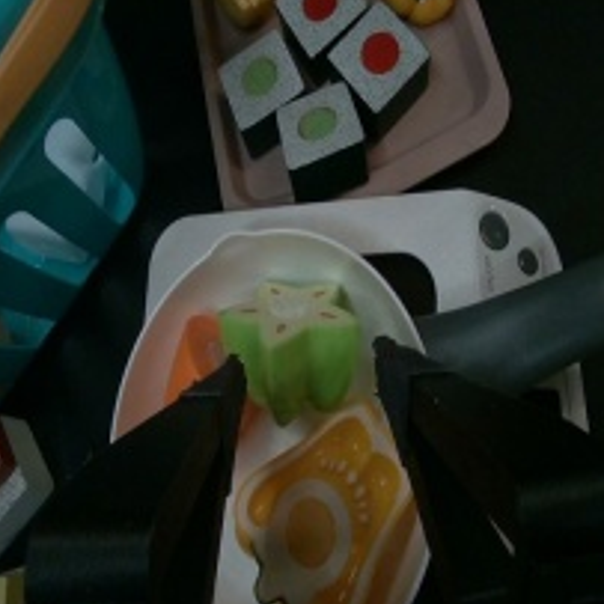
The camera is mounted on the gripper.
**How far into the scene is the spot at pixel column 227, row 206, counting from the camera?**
The depth is 23.4cm.

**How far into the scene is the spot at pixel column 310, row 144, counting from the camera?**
The depth is 21.0cm.

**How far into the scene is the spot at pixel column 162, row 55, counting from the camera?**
The depth is 27.6cm.

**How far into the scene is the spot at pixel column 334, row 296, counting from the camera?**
The depth is 16.5cm.

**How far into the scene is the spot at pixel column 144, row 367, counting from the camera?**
The depth is 17.2cm.

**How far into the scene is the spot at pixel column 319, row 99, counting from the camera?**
The depth is 22.2cm.

